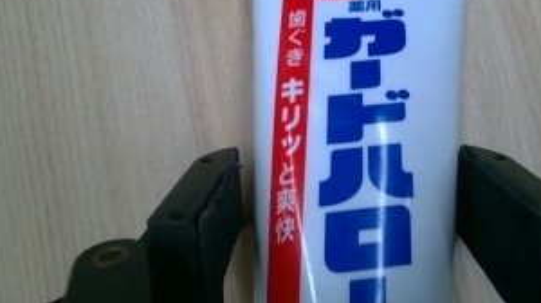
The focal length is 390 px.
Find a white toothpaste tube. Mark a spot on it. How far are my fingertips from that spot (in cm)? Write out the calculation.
Where the fingertips would meet: pixel (345, 176), depth ≈ 11.2 cm
White toothpaste tube: pixel (359, 6), depth ≈ 9.6 cm
Forward = object depth - fingertip depth = 9.6 - 11.2 = -1.6 cm
Right of the fingertips ≈ 0.2 cm
Down from the fingertips ≈ -4.3 cm
Total distance = √(forward² + right² + down²) = √((-1.6)² + 0.2² + (-4.3)²) = 4.6 cm
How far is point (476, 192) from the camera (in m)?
0.082
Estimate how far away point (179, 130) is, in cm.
11.1
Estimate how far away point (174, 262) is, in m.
0.064
